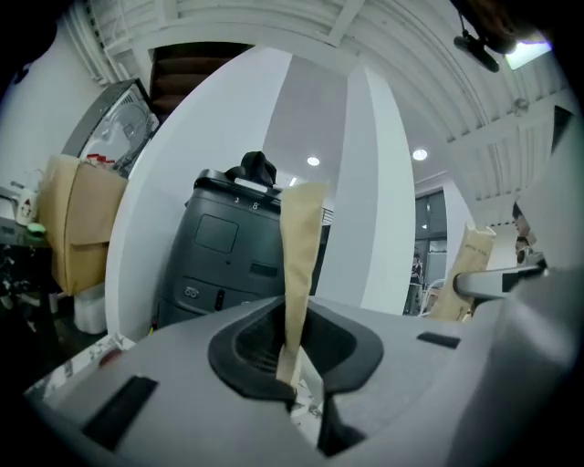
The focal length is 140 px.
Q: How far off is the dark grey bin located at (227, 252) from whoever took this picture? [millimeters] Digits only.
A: 500
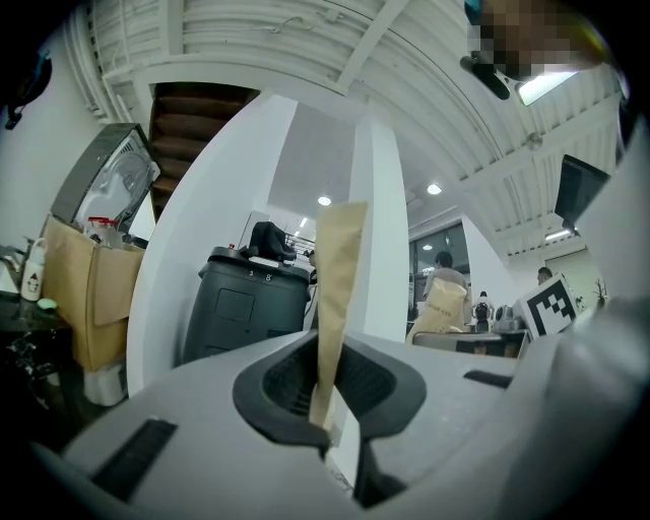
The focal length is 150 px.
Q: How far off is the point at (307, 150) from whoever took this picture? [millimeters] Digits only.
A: 3550
